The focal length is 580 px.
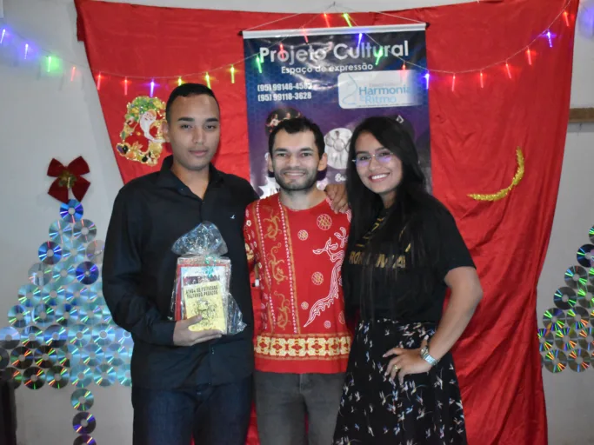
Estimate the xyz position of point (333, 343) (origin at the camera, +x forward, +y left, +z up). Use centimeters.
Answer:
(196, -12, -41)

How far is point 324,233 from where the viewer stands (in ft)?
6.56

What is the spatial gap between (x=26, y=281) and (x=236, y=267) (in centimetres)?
164

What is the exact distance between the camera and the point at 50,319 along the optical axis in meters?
3.07

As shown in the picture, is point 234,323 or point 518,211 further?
point 518,211

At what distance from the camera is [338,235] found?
2.01m

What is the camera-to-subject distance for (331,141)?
3.04m

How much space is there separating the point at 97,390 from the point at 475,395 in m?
2.01

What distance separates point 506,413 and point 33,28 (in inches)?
126

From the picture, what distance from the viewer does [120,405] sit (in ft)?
10.3

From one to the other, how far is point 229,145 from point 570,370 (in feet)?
7.34

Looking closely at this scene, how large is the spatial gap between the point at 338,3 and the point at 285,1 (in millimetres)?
287

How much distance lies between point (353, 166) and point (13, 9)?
2.17 m

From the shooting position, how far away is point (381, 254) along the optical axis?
180 centimetres

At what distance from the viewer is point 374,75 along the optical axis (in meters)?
3.04

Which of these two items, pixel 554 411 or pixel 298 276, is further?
pixel 554 411

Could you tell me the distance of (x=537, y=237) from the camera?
3.04 metres

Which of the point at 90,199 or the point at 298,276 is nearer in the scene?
the point at 298,276

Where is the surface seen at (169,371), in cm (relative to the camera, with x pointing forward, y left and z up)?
(191, 42, -49)

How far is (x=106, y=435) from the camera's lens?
124 inches

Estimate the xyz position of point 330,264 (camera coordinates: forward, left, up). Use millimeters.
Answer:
(1979, -112, -143)
